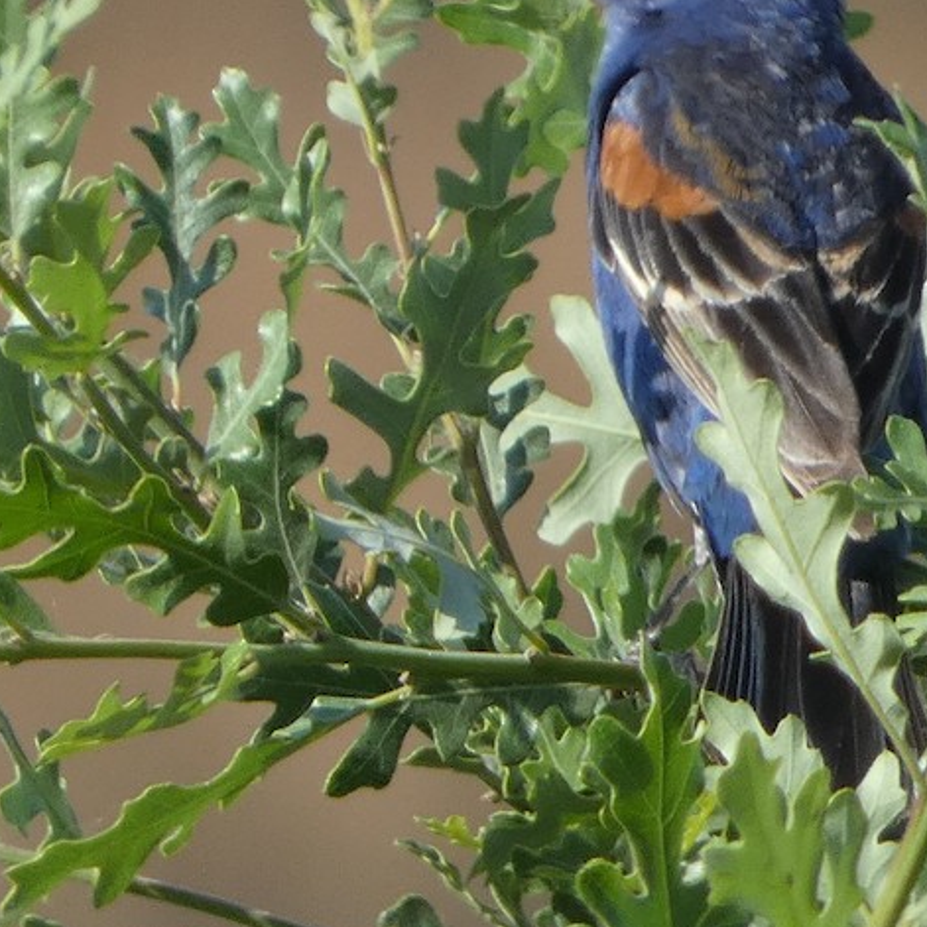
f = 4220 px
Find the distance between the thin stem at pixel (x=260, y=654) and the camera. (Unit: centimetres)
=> Around 57.3 cm.
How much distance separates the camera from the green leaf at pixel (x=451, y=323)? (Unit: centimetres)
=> Maybe 62.0 cm.
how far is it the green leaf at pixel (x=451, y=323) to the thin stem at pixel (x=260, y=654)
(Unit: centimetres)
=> That's roughly 6.8 cm.
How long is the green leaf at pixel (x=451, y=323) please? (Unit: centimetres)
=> Estimated 6.1 cm.
